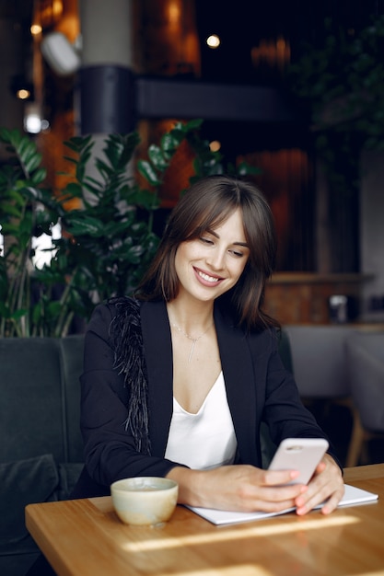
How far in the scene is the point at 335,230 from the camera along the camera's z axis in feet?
26.9

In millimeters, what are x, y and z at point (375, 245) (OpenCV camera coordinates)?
(2012, -470, 7918)

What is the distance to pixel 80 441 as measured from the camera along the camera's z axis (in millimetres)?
2303

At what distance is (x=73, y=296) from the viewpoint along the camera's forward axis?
2.67 metres

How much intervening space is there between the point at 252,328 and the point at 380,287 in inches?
244

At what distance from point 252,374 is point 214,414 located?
0.14 metres

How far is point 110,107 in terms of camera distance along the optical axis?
225 inches

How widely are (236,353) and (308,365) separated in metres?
2.85

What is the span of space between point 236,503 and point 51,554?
324 millimetres

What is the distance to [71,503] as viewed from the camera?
1314mm

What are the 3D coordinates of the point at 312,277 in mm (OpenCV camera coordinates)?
(1257, -110, 7512)

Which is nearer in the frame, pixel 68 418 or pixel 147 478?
pixel 147 478

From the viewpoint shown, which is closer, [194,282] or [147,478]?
[147,478]

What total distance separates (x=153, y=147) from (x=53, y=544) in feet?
6.39

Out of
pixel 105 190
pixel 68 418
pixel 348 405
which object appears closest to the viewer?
pixel 68 418

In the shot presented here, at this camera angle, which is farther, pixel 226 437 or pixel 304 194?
pixel 304 194

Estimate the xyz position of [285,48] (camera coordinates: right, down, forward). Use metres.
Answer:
(0.98, -2.53, 7.61)

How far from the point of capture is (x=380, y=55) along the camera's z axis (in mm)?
5527

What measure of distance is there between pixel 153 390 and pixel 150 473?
33cm

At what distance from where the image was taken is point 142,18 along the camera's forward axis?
7.72 meters

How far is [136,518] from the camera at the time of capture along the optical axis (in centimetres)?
116

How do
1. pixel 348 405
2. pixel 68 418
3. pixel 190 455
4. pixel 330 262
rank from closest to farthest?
pixel 190 455, pixel 68 418, pixel 348 405, pixel 330 262

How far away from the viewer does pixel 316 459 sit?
1.23 metres
